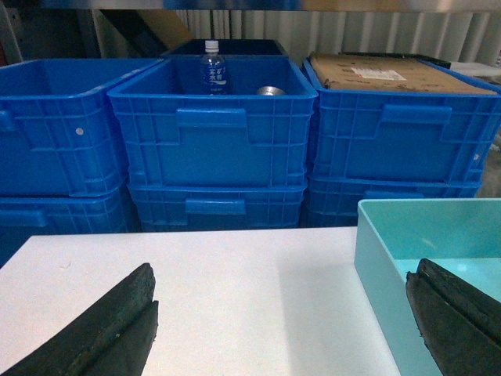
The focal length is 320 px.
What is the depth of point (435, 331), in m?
0.091
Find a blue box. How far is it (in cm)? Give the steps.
Position in the image: (189, 139)
Edges: (120, 122), (308, 122)
Size in pixels = 308 - 120 = 188 px
Actual size ~ 28.6 cm
Distance = focal length * actual size / size in pixels = 320 * 28.6 / 188 = 48.7 cm
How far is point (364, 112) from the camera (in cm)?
51.0
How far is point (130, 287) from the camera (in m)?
0.085
